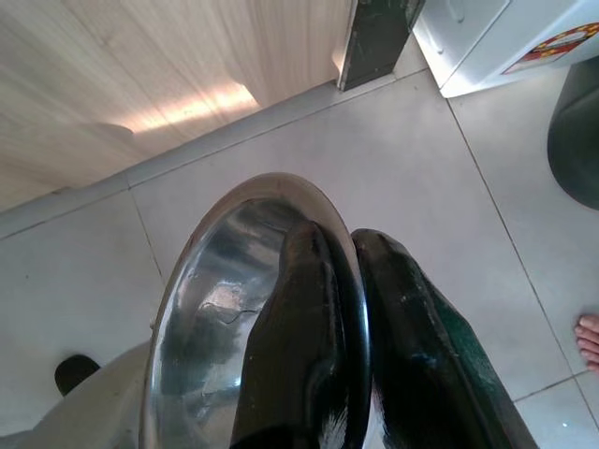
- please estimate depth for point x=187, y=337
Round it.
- Point x=187, y=337 is at a depth of 6 in.
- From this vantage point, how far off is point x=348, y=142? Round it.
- Point x=348, y=142 appears at a camera distance of 27 in.
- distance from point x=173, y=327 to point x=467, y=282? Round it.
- Measured in 3D, the distance from point x=173, y=327 to point x=467, y=282 is 25 in.
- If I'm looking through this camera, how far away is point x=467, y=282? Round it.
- From the viewpoint of this photo, point x=467, y=282 is 27 in away.
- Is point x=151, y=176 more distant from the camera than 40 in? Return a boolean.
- false
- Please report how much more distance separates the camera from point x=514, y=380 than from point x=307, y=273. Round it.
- In this image, point x=514, y=380 is behind point x=307, y=273 by roughly 23 in.
